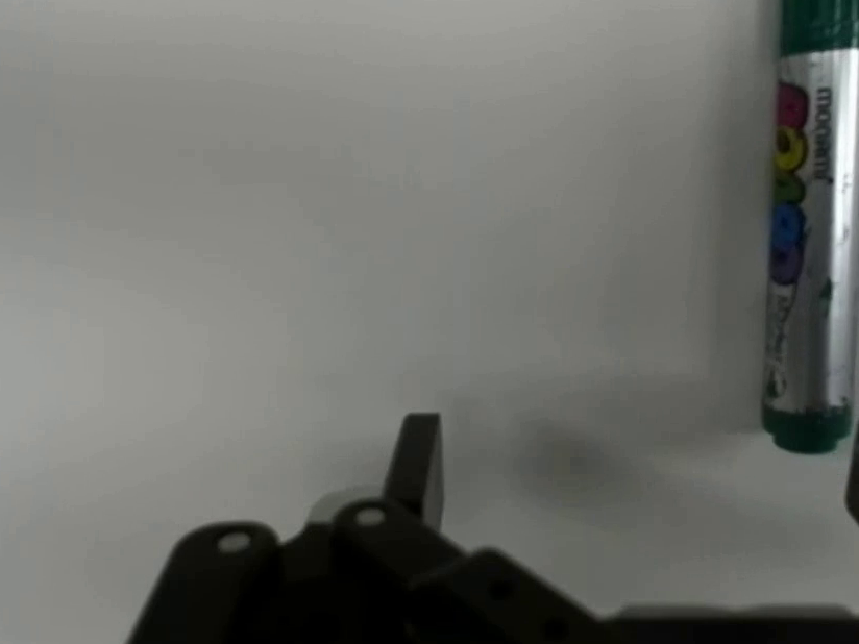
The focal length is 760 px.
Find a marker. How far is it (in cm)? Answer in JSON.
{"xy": [816, 234], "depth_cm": 16.0}
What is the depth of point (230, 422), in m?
0.199
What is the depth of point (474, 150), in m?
0.176
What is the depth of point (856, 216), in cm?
16.1
